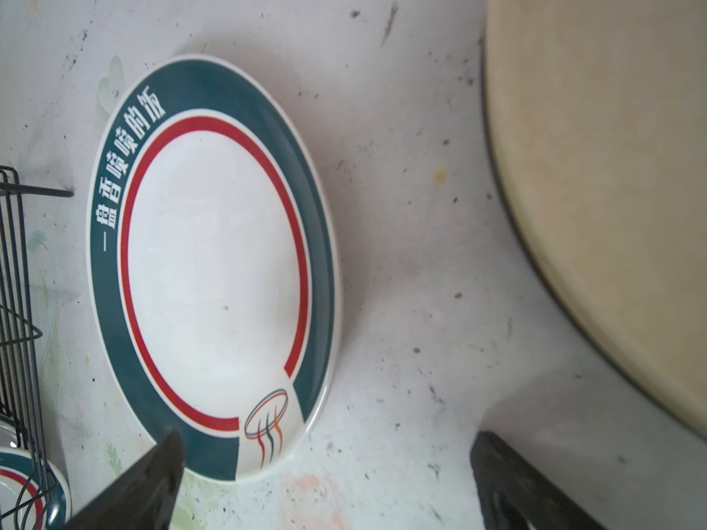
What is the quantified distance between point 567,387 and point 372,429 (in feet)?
0.214

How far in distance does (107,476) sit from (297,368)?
25.5cm

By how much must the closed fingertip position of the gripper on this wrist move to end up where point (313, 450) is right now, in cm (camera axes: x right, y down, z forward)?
(-0.9, 2.2, 3.6)

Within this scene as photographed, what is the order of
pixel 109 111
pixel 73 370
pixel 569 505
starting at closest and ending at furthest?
pixel 569 505, pixel 109 111, pixel 73 370

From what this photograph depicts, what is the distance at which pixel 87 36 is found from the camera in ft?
0.611

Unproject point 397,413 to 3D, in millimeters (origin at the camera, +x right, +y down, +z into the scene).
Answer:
(16, 52, 109)

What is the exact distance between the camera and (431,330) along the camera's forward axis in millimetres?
102

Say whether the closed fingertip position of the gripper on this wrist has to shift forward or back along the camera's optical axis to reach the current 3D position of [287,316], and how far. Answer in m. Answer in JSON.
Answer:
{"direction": "forward", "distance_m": 0.033}

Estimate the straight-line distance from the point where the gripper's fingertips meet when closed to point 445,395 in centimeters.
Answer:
4.4

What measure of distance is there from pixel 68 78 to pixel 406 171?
10.29 inches

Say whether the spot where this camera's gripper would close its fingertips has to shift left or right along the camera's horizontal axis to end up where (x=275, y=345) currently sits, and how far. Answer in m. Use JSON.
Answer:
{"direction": "left", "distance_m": 0.026}

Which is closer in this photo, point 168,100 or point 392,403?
point 392,403

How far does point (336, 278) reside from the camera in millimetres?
96

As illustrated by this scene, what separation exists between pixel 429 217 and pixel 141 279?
0.546 feet

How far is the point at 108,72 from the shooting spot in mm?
178

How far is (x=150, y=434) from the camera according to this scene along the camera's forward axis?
0.493 feet

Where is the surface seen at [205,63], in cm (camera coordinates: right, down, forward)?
(-5.7, -7.2, 11.3)

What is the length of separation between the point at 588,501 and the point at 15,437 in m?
0.462

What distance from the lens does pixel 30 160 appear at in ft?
0.803

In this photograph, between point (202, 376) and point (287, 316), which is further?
point (202, 376)

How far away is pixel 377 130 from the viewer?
0.106 m

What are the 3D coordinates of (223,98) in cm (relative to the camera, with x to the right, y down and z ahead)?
(-5.1, -6.1, 11.5)

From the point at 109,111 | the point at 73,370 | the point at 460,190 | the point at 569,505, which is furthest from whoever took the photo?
the point at 73,370

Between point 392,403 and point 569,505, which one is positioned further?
point 392,403

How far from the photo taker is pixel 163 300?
163 millimetres

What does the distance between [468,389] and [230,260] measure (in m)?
0.112

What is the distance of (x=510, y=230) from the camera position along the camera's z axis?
0.091 meters
